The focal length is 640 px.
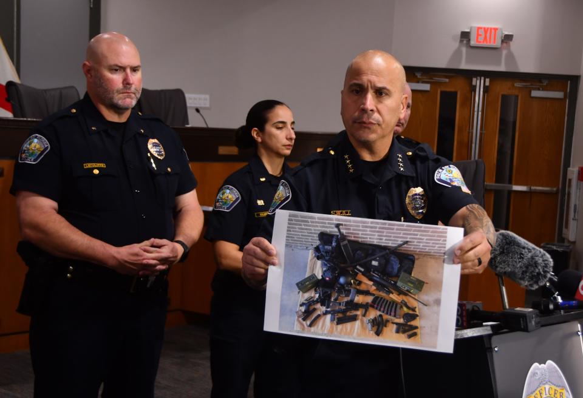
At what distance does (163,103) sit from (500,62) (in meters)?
3.86

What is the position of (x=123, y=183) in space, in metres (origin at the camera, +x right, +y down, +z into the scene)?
(-0.51, -0.05, 1.96)

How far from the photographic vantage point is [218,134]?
475 centimetres

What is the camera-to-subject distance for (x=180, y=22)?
6812 millimetres

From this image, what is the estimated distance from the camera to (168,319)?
4.23 metres

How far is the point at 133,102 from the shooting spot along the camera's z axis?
202cm

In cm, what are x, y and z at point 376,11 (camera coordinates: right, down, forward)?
(94, -208, 710)

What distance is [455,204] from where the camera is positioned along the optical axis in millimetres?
1344

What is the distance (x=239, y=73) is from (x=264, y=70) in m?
0.28

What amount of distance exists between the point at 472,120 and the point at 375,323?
6548 millimetres

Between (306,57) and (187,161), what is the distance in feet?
16.6

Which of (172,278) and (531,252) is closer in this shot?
(531,252)

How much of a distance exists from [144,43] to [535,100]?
4399 mm

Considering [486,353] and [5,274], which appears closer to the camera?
[486,353]

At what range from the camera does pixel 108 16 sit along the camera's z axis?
6504 mm

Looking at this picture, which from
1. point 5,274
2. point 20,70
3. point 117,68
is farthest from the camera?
point 20,70

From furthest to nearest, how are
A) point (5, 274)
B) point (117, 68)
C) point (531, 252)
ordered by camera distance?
point (5, 274) > point (117, 68) > point (531, 252)

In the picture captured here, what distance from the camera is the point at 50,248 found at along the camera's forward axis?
1.84m

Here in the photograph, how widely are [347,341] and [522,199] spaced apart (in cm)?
671

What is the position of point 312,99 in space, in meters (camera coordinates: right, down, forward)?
(0.23, -1.10, 7.10)

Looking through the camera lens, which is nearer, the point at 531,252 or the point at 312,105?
the point at 531,252

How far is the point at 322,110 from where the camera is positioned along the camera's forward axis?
7109 mm

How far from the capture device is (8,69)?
5797mm
